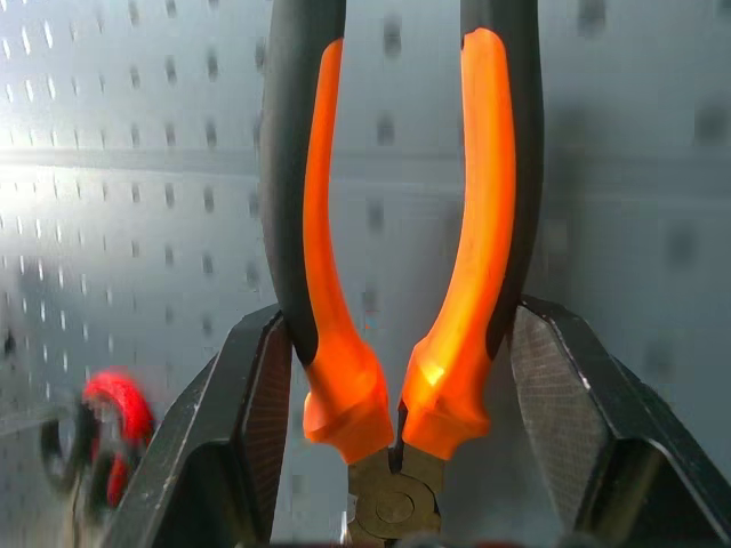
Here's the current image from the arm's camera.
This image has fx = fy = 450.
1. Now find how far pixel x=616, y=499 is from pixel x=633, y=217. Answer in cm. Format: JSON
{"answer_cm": 5.7}
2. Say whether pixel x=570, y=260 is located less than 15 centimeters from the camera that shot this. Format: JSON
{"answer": true}
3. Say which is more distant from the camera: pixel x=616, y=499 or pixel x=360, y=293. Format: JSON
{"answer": "pixel x=360, y=293"}
